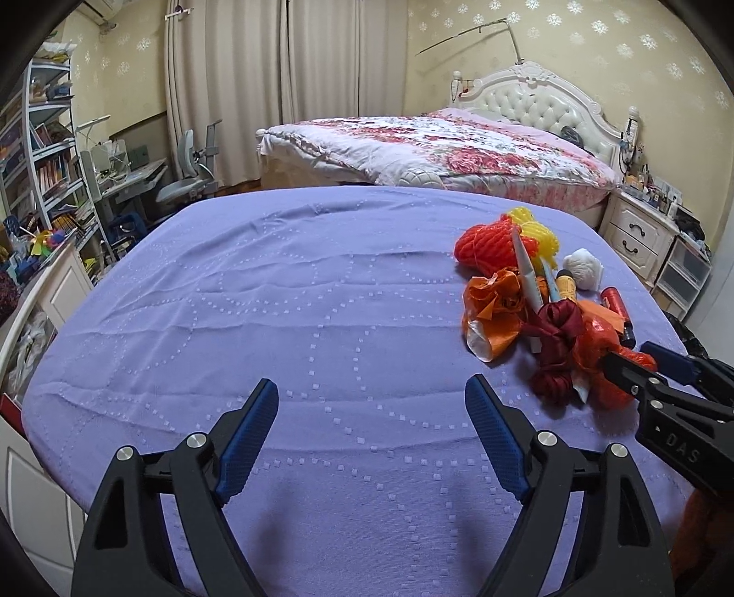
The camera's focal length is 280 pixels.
[request] Who's farther from the camera here, the spot at (x=387, y=525) or the spot at (x=311, y=346)?
[reply] spot at (x=311, y=346)
[request] Looking at this photo, what's the depth of the spot at (x=385, y=131)? Report lengths in cm. Leave out the unit.
[reply] 100.8
[request] Could you estimate how far the spot at (x=162, y=363) is from the camera? Report lengths in cm. Leave out the unit.
[reply] 17.3
[request] How far away from the viewer does the spot at (x=582, y=132) sit? Report lengths in cm. Leave out the unit.
[reply] 132.7
[request] distance camera the spot at (x=547, y=200)
Report lengths in cm. Leave out the unit.
[reply] 83.0
